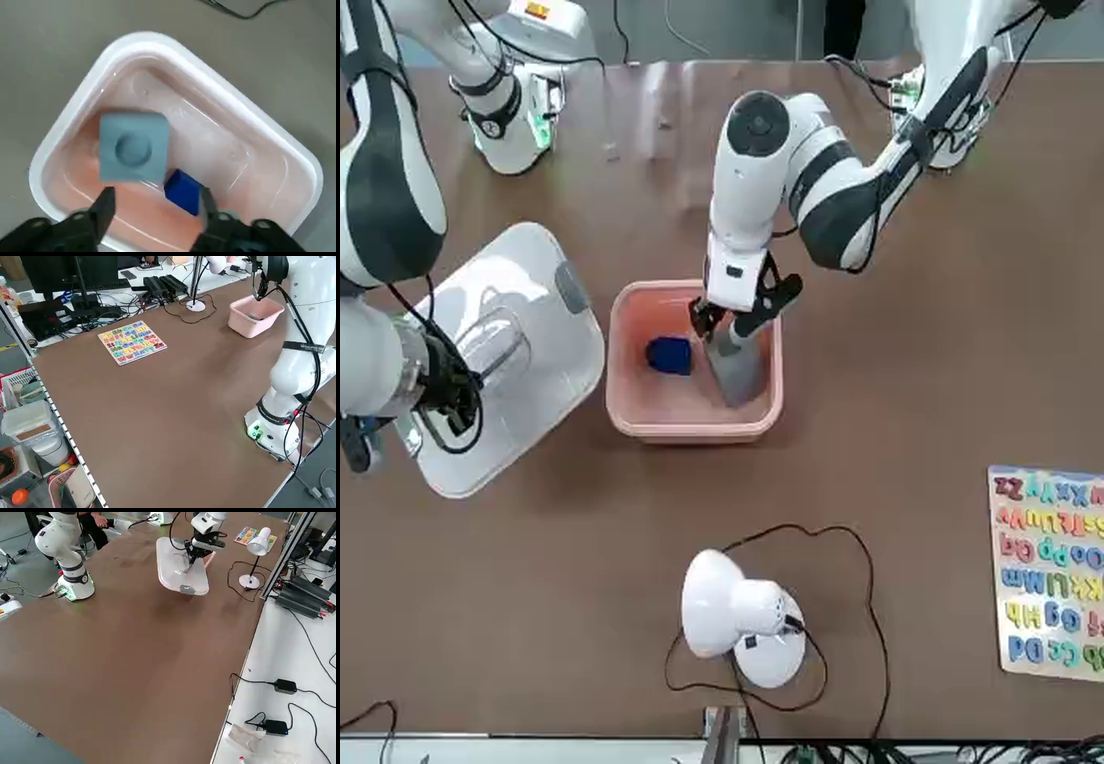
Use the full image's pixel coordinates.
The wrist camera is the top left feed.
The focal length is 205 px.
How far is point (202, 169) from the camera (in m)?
0.39
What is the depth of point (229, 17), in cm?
35.1
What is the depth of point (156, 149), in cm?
31.6
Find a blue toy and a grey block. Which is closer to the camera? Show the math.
Blue toy: pixel (184, 191), depth ≈ 36.0 cm
Grey block: pixel (134, 147), depth ≈ 31.2 cm
Compare the depths: 31.2 < 36.0
Closer: grey block
